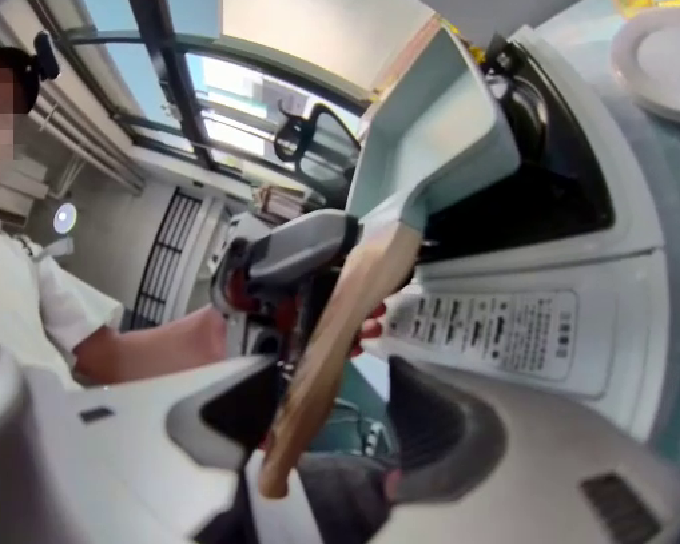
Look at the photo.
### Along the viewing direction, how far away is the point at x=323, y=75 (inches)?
43.5in.

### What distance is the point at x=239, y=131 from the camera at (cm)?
200.2cm.

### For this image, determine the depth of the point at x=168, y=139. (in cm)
256.7cm.

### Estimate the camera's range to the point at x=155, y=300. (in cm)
390.6cm.

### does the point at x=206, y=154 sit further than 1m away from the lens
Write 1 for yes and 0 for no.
1

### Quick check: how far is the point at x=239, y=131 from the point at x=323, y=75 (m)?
1.484m.

